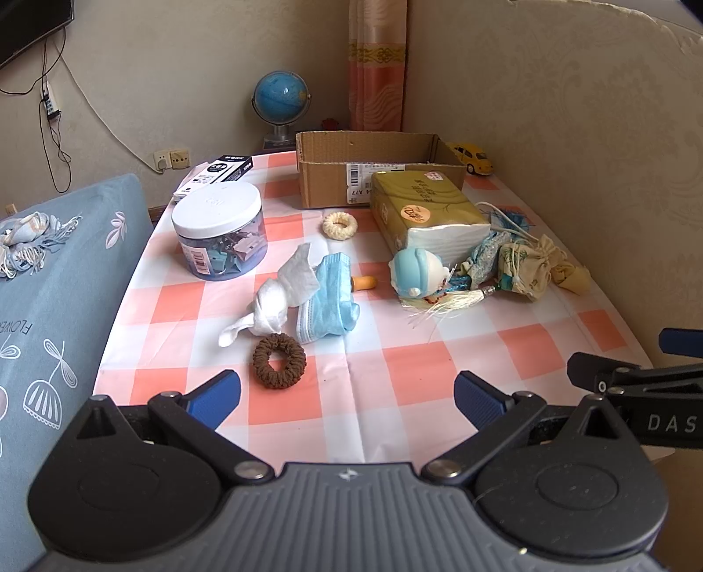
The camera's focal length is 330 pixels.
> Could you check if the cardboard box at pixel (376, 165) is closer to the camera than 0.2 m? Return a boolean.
False
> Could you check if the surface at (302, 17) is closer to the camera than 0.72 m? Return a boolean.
False
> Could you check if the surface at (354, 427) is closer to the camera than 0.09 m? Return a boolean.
False
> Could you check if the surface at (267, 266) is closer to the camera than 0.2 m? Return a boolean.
False
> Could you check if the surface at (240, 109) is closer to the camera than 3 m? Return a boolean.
True
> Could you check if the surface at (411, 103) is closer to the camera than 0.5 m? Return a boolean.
False
